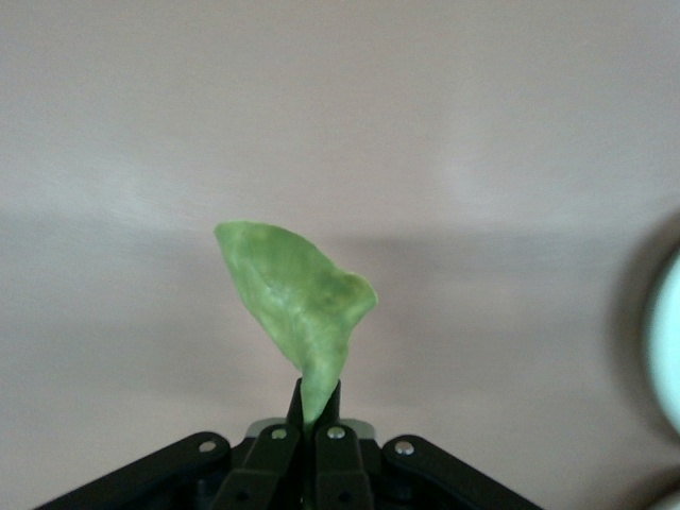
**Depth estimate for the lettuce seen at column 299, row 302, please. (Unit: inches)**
5.2 in, roughly.

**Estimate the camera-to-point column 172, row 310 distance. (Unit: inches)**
I'd estimate 10.4 in.

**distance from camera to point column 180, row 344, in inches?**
Maybe 10.4 in.

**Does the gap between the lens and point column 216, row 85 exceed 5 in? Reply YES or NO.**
YES

